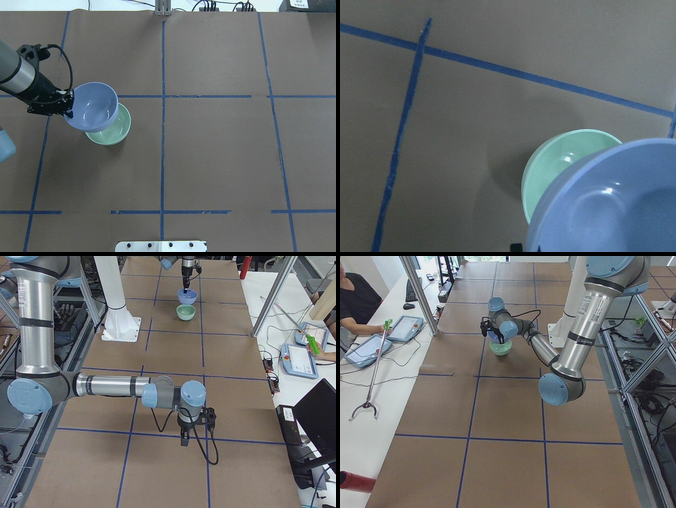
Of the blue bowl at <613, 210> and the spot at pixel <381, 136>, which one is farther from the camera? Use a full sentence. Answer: As for the spot at pixel <381, 136> and the blue bowl at <613, 210>, the farther away is the spot at pixel <381, 136>.
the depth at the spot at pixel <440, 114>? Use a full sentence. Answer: Seen from the camera, the spot at pixel <440, 114> lies at a depth of 313 millimeters.
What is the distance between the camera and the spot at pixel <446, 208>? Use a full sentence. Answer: From the viewpoint of this photo, the spot at pixel <446, 208> is 322 millimeters away.
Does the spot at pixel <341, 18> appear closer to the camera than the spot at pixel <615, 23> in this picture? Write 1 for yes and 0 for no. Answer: 1
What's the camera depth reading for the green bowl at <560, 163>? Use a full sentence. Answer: The green bowl at <560, 163> sits 337 millimeters from the camera.
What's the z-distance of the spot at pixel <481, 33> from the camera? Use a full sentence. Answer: The depth of the spot at pixel <481, 33> is 318 millimeters.
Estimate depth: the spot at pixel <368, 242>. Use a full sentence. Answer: The spot at pixel <368, 242> has a depth from the camera of 304 millimeters.
